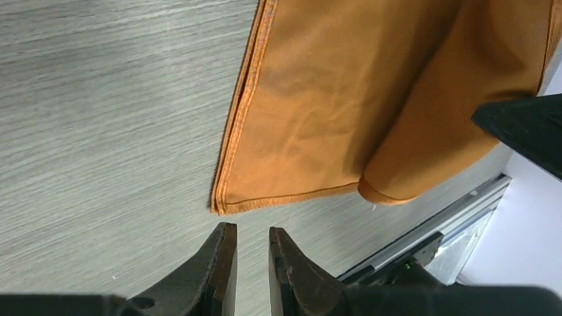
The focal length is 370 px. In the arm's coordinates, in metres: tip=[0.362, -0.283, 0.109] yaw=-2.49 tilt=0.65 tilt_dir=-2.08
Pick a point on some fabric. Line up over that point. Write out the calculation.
Fabric: at (375, 52)
Going straight down, the gripper lands at: (158, 135)
Gap right in the image ≈ 0.173 m
Gap up in the image ≈ 0.018 m
Image right, in the arm's axes = (cos(yaw), sin(yaw)) = (cos(-2.49), sin(-2.49)) = (-0.795, -0.606)
Image up, in the arm's axes = (-sin(yaw), cos(yaw)) = (0.606, -0.795)
Move = gap right * image right + gap up * image up = 0.173 * (-0.795, -0.606) + 0.018 * (0.606, -0.795) = (-0.127, -0.119) m
New position = tip + move = (0.362, -0.283) + (-0.127, -0.119) = (0.235, -0.402) m
Length of the move = sqrt((-0.127)^2 + (-0.119)^2) = 0.174 m
Lined up to begin with (within 0.02 m)? 0.174 >= 0.02, so no
